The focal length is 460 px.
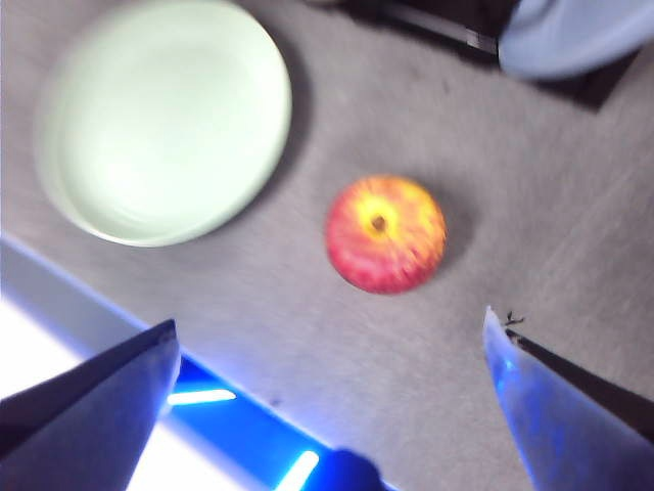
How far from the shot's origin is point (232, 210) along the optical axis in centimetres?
33.0

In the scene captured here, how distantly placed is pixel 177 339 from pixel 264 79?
0.276 meters

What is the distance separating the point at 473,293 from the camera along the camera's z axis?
30.5 cm

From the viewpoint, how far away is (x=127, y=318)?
0.348m

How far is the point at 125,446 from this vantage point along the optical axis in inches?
3.91

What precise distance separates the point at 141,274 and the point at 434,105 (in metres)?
0.253

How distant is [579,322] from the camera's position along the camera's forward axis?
11.36 inches

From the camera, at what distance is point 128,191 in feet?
1.175

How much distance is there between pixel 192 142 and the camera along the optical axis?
0.362m

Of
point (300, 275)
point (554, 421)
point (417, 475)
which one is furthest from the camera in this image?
point (300, 275)

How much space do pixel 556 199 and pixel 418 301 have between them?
0.112 meters

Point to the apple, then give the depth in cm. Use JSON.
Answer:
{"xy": [385, 233], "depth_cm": 26.9}

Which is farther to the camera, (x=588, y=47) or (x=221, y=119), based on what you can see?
(x=221, y=119)

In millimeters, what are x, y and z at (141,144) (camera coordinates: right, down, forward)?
(-156, -80, 372)

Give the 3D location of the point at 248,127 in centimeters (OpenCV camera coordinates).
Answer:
(-6.6, -8.9, 35.1)

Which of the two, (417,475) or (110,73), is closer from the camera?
(417,475)

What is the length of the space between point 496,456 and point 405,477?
58mm

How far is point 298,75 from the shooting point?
0.362 meters
